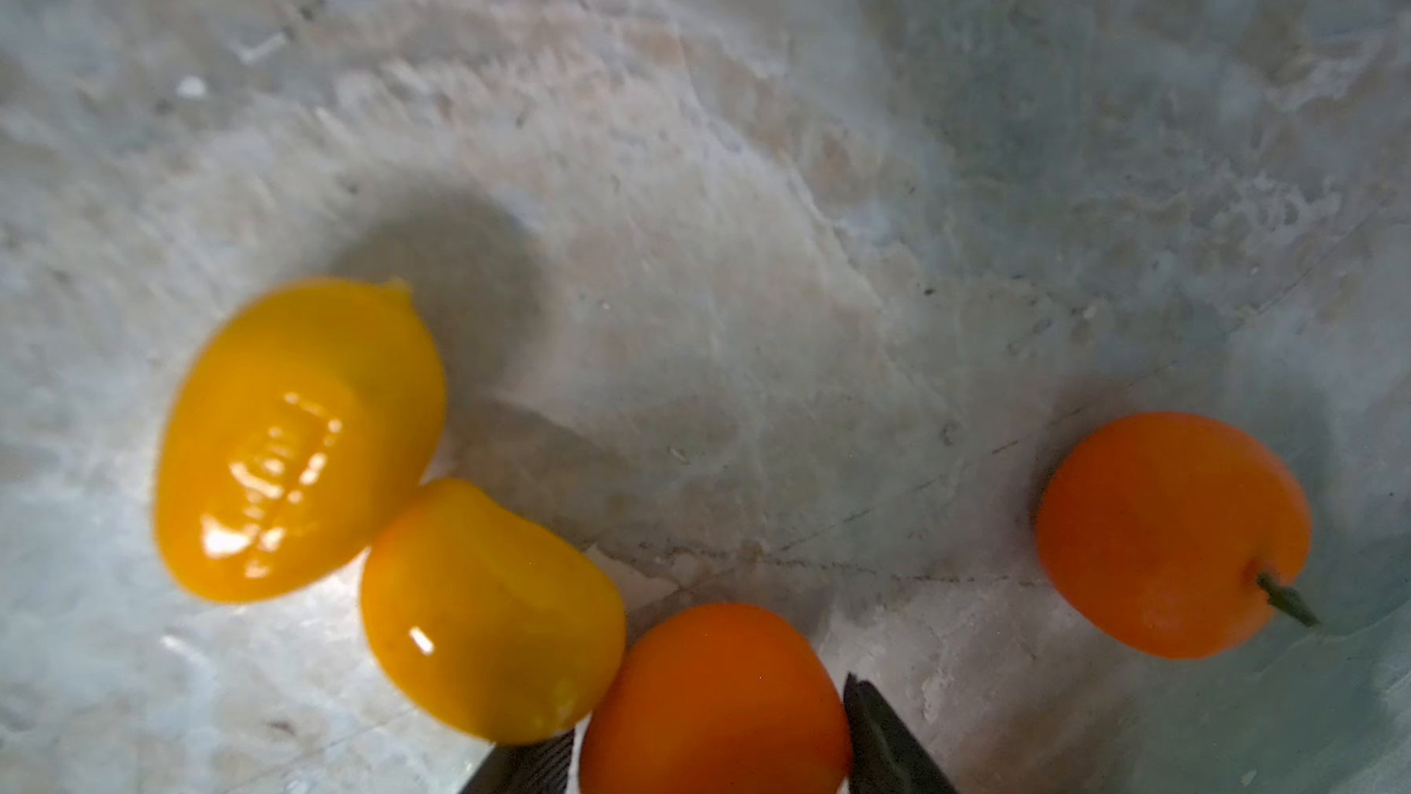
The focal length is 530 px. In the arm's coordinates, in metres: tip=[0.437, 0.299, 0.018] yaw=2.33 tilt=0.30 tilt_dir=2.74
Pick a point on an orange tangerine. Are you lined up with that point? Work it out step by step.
Orange tangerine: pixel (715, 761)
Spot straight below the gripper: (696, 713)
Gap right in the picture: about -0.002 m
Gap up in the picture: about 0.011 m (measured parallel to the ground, though from here the point appears below the landing spot)
Picture right, in the arm's axes = (cos(yaw), sin(yaw)) = (cos(2.33), sin(2.33)) = (-0.688, 0.725)
Picture up, in the arm's axes = (-sin(yaw), cos(yaw)) = (-0.725, -0.688)
Move = gap right * picture right + gap up * picture up = -0.002 * (-0.688, 0.725) + 0.011 * (-0.725, -0.688) = (-0.007, -0.009) m
Target = tip + move = (0.437, 0.299) + (-0.007, -0.009) = (0.430, 0.290) m
Length of the move = sqrt((-0.007)^2 + (-0.009)^2) = 0.011 m
Lined up (within 0.02 m)? 0.011 < 0.02, so yes
